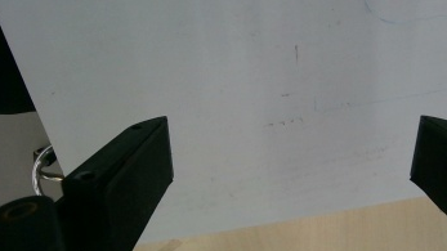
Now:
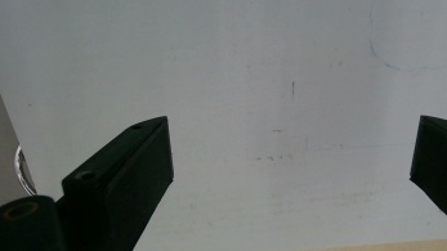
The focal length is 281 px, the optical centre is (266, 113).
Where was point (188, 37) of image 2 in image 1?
[194, 12]
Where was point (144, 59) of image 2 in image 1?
[155, 37]
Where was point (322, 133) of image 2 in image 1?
[329, 93]
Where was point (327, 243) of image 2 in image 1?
[345, 205]
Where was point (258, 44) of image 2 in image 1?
[259, 12]
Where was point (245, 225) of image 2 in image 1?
[264, 194]
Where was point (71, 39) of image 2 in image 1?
[86, 24]
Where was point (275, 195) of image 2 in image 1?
[290, 160]
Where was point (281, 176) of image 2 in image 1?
[294, 141]
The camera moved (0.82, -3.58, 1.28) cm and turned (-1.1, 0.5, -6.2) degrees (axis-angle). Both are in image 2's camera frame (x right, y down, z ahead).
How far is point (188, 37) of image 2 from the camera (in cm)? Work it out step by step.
Same point in image 1: (194, 12)
Lens distortion: small
With the camera's turn undone = (194, 12) rotated by (1.1, -0.5, 6.2) degrees = (203, -2)
Disparity in y = -2 − 37 = -39 px
Pixels from centre = -2 − 113 = -115 px
Depth = (focal length × move down − pixels from centre × move ahead) / disparity = (281 × (-3.58) − (-115) × 1.28) / (-39) = (-1005.98 − (-147.2)) / (-39) = -858.78 / (-39) = 22.0 cm
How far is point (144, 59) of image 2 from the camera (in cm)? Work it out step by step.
Same point in image 1: (155, 37)
Lens distortion: small
With the camera's turn undone = (155, 37) rotated by (1.1, -0.5, 6.2) degrees = (161, 19)
Disparity in y = 19 − 59 = -40 px
Pixels from centre = 19 − 113 = -94 px
Depth = (focal length × move down − pixels from centre × move ahead) / disparity = (281 × (-3.58) − (-94) × 1.28) / (-40) = (-1005.98 − (-120.32)) / (-40) = -885.66 / (-40) = 22.1 cm
